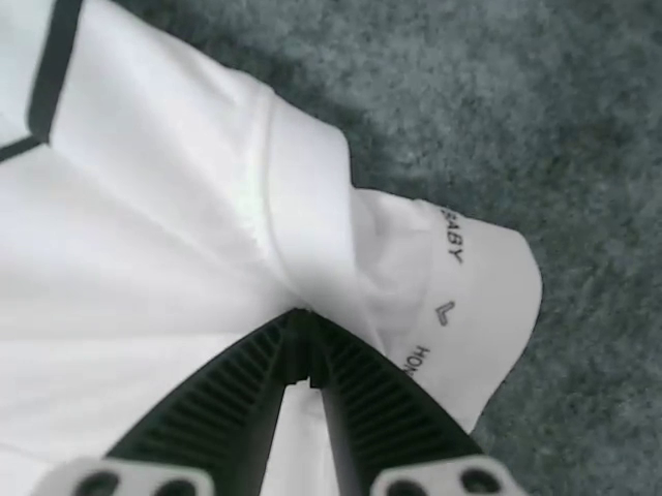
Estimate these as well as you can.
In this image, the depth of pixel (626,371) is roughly 5.6 inches.
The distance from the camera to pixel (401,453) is 3.3 inches.
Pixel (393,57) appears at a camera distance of 4.6 inches.
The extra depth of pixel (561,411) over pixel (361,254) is 0.9 inches.
